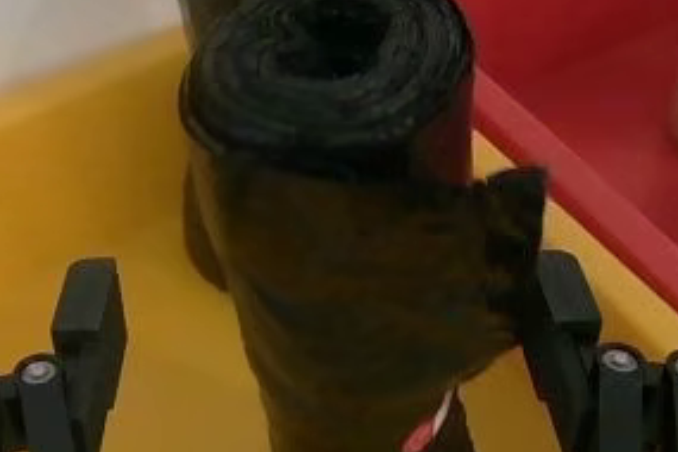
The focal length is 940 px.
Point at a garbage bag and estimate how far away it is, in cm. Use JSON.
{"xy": [339, 222], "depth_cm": 13.6}
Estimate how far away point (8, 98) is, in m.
0.30
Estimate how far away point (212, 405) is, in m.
0.29
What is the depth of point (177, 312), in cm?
31.5
